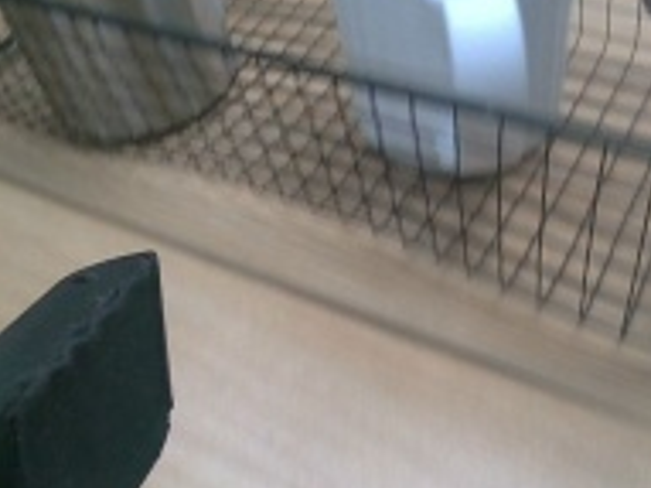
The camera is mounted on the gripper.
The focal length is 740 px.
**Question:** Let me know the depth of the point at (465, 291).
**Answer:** 24cm

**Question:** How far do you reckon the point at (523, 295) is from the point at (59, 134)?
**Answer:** 23cm

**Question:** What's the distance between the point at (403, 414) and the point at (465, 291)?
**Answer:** 5cm

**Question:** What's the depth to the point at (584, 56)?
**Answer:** 32cm

